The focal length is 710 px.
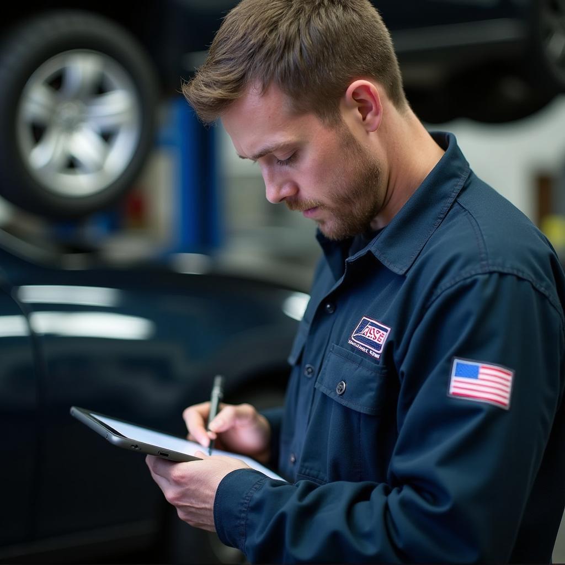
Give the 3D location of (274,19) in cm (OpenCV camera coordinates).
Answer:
(-1, -37, 101)

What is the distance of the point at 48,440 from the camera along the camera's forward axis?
1.91m

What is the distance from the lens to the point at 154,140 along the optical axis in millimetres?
2682

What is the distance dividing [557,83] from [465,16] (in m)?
0.47

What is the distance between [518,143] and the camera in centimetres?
1031

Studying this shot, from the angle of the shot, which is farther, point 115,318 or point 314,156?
point 115,318

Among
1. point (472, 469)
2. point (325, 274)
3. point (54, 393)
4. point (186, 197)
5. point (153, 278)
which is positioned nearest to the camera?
point (472, 469)

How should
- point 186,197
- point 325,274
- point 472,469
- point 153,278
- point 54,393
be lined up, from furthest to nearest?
point 186,197, point 153,278, point 54,393, point 325,274, point 472,469

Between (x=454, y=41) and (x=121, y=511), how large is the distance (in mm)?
2217

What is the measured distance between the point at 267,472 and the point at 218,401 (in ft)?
0.71

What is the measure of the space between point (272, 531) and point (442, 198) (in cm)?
52

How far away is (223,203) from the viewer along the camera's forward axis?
4426 mm

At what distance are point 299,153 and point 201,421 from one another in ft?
1.92

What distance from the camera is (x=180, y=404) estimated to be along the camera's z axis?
6.82 feet

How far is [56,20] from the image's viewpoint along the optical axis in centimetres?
242

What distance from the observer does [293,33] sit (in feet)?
3.27

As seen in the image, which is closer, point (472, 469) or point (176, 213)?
point (472, 469)

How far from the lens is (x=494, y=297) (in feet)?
2.85

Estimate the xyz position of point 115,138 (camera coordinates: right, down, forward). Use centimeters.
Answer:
(-61, -53, 262)

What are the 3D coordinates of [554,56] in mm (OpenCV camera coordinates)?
(1079, -900, 2838)

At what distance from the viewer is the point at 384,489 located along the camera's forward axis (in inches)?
37.4

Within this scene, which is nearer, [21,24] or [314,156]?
[314,156]

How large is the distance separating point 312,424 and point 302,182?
0.37 metres
